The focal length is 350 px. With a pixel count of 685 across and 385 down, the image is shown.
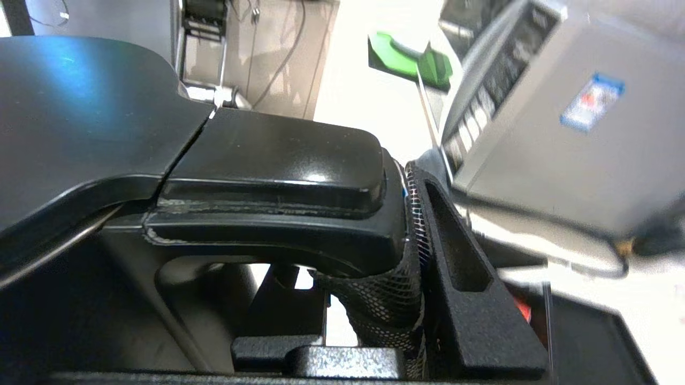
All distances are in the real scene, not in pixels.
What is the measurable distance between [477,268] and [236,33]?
1.451 meters

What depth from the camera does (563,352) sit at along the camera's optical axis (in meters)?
0.396

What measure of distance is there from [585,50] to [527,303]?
0.290 m

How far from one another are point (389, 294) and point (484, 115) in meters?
0.469

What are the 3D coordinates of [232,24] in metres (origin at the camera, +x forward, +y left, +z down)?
(1.248, 0.414, -0.623)

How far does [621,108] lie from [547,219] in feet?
0.683

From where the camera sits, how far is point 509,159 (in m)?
0.485

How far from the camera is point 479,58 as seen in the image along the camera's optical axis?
49.8 cm

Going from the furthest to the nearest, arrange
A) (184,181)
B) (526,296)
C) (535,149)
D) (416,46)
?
(416,46) > (535,149) > (526,296) > (184,181)

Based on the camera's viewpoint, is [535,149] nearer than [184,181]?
No

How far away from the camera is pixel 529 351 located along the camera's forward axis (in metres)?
0.064

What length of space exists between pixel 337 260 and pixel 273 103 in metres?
1.651

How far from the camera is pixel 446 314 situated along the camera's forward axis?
71 millimetres

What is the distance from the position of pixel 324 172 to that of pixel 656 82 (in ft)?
1.734

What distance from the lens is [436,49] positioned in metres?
0.782

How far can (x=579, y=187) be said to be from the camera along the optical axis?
52.4 cm

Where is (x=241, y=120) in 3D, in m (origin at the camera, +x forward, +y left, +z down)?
(0.083, 0.025, -0.018)

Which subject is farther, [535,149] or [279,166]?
[535,149]

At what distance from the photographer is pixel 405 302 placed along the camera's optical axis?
76 millimetres

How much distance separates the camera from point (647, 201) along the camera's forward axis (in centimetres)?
54.7

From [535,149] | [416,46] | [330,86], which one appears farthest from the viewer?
[416,46]

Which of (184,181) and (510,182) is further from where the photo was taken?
(510,182)

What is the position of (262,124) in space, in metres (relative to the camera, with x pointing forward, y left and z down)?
(0.082, 0.020, -0.017)
